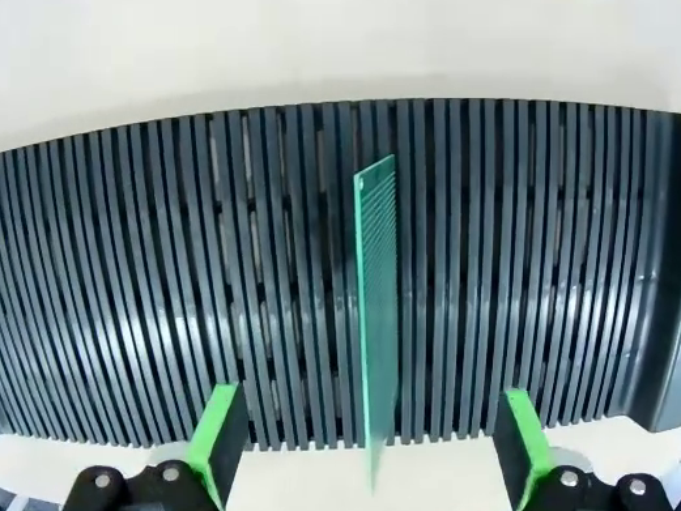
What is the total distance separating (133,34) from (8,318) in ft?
0.573

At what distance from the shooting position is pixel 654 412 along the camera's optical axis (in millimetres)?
218

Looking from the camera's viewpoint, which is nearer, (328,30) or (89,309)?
(328,30)

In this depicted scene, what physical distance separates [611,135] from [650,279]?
0.082 metres

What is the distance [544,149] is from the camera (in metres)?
0.199

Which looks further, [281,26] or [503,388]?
[503,388]

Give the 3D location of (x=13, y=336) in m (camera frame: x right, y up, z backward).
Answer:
(-0.195, -0.046, -0.228)

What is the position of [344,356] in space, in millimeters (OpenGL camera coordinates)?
(2, -50, -229)

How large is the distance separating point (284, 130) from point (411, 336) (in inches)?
4.51

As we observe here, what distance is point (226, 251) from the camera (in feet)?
0.715

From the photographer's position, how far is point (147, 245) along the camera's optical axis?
0.694 ft

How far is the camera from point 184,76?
8.27 inches

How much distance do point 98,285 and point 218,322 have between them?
0.218ft

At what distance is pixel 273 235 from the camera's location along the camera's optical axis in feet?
0.705

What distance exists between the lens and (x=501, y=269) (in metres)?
0.215

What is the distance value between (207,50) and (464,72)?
0.125 metres

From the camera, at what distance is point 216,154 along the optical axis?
0.203 m

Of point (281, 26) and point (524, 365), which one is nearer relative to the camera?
point (281, 26)

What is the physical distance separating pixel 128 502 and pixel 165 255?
0.144 meters

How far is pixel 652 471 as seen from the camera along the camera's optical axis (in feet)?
0.945

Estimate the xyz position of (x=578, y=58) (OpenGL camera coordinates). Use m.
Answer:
(0.120, 0.102, -0.204)
